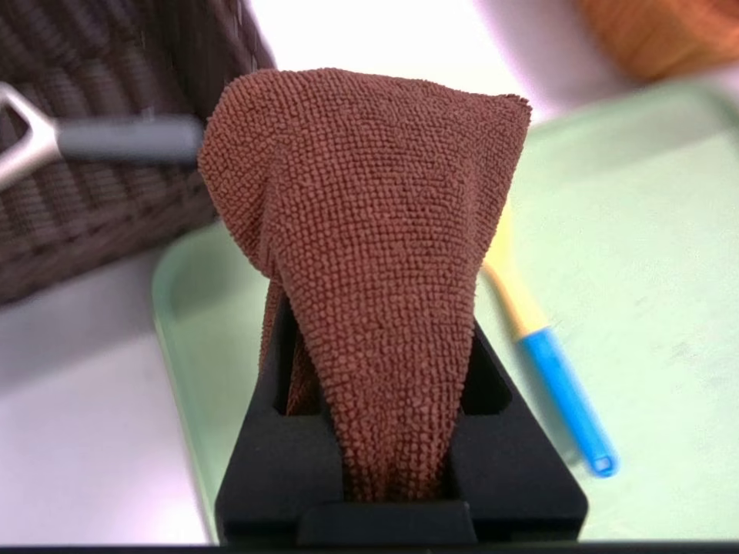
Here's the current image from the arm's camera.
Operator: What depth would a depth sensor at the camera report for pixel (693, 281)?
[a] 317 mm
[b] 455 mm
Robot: [a]
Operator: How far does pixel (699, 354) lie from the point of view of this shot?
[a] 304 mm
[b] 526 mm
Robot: [a]
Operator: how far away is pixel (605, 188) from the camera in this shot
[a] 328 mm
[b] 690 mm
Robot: [a]
